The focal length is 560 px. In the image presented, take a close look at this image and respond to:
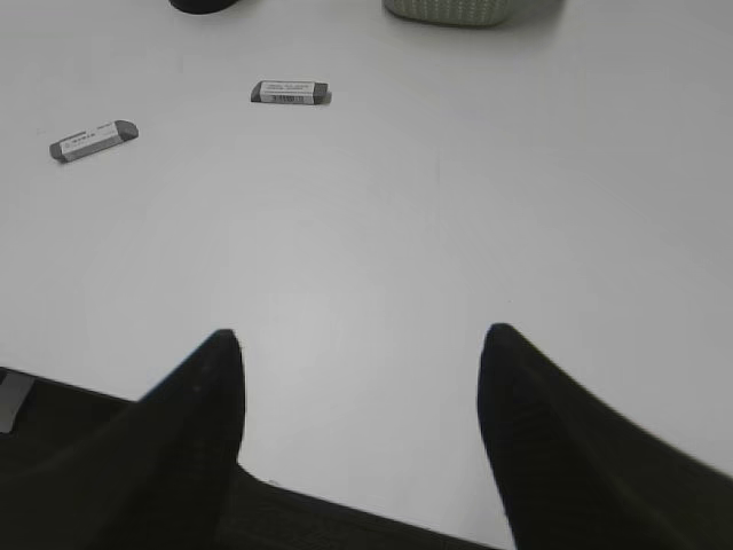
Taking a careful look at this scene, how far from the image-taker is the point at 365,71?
18.54 inches

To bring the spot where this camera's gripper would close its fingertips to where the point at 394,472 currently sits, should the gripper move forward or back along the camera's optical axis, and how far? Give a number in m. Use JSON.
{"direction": "forward", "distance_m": 0.193}

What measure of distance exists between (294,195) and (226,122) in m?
0.10

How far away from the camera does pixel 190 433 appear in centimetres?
8.9

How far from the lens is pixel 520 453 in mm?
97

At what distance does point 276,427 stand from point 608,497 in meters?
0.29

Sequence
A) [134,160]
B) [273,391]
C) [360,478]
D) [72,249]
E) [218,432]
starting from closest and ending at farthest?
1. [218,432]
2. [360,478]
3. [273,391]
4. [72,249]
5. [134,160]

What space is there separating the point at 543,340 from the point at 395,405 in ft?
0.32

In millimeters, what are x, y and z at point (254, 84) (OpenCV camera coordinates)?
(-95, -142, 472)

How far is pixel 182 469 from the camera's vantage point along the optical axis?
8.5cm

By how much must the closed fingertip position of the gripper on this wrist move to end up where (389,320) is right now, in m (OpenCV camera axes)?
(0.015, 0.017, 0.238)

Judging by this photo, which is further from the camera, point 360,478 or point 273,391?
point 273,391

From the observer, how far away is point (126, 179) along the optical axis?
0.43 m

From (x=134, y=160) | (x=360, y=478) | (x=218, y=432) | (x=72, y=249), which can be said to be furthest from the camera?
(x=134, y=160)

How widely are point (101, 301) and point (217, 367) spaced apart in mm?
319

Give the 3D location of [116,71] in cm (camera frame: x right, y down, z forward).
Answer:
(-21.9, -15.8, 49.1)

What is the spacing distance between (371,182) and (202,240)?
128 mm

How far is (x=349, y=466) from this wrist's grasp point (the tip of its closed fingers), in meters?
0.22

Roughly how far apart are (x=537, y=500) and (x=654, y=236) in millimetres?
333

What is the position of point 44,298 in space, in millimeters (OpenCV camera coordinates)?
(-221, 30, 385)

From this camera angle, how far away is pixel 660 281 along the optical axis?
360 millimetres

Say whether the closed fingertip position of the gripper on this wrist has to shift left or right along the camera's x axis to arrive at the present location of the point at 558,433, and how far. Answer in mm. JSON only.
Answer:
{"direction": "right", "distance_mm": 28}

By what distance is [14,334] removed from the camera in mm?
374

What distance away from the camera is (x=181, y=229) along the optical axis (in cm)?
40.5

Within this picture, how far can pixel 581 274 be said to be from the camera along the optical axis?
36.5 cm

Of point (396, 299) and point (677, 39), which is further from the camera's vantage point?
point (677, 39)

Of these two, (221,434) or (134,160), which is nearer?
(221,434)
